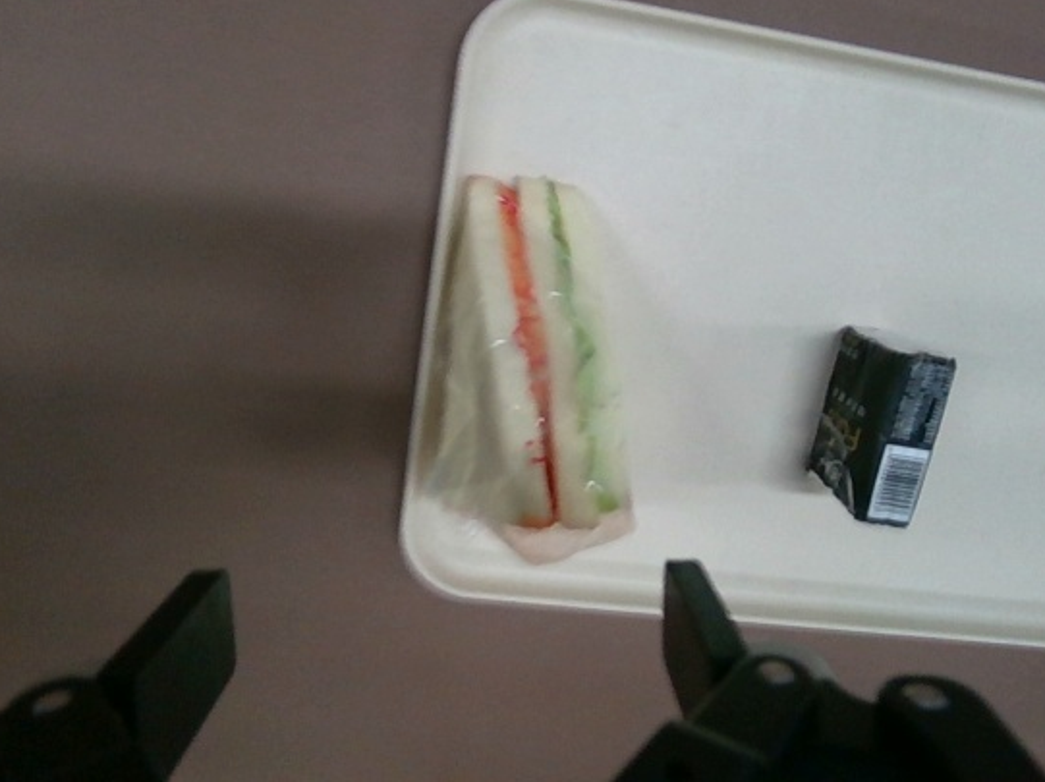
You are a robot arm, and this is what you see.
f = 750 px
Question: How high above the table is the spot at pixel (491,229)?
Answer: 2.5 cm

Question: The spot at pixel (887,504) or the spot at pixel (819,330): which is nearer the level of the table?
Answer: the spot at pixel (819,330)

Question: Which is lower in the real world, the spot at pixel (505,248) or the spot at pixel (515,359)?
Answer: the spot at pixel (505,248)

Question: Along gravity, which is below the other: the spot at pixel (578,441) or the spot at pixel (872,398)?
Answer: the spot at pixel (872,398)

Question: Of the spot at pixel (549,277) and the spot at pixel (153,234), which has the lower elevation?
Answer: the spot at pixel (153,234)

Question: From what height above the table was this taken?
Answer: 33.1 cm

